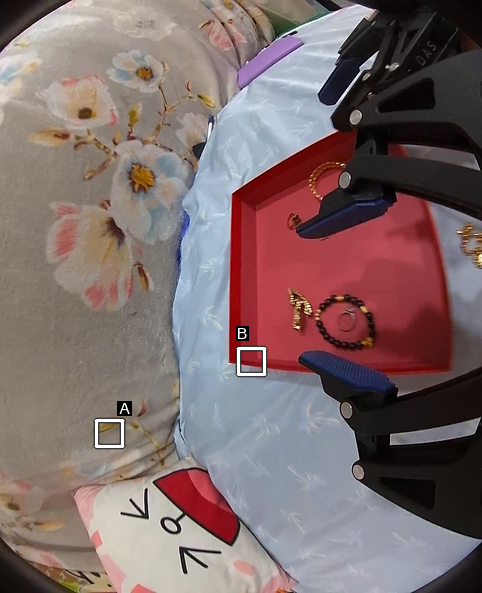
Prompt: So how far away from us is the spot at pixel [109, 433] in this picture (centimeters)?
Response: Around 32 centimeters.

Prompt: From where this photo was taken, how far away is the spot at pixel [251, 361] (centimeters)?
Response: Around 27 centimeters.

